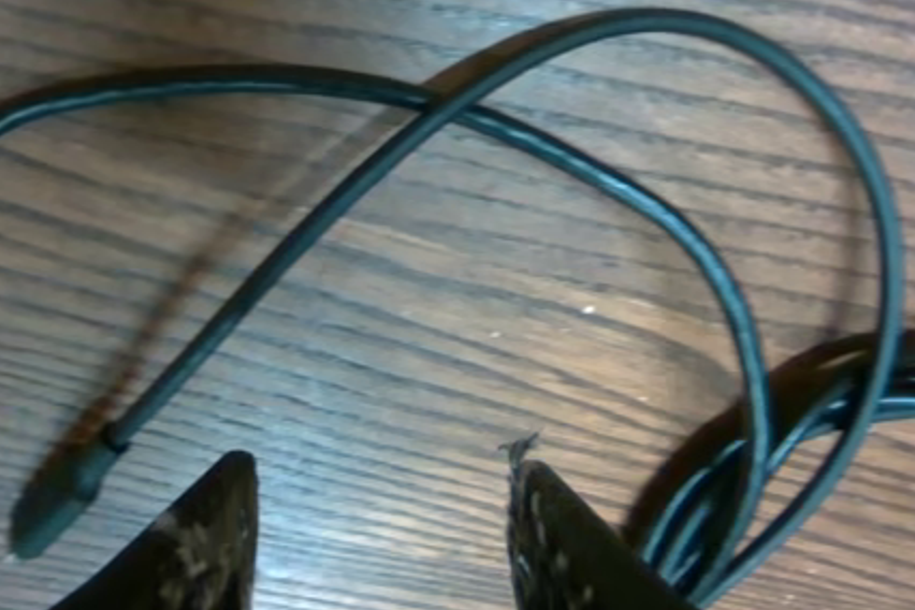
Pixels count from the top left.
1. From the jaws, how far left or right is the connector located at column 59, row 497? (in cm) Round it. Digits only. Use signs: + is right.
-6
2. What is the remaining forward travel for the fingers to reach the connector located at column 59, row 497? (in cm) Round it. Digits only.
2
